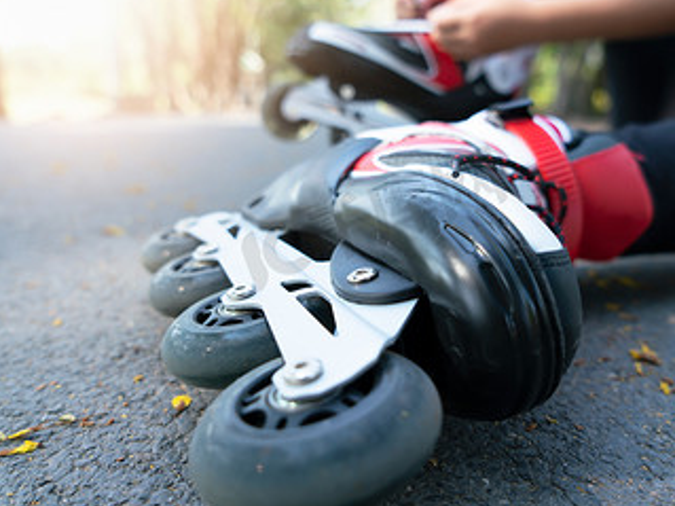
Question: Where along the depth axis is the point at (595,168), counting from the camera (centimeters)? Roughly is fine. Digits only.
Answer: 39

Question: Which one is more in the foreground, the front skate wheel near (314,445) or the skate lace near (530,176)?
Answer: front skate wheel

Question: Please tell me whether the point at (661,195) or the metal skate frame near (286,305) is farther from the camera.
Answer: point at (661,195)

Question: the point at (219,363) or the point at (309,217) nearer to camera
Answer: point at (219,363)

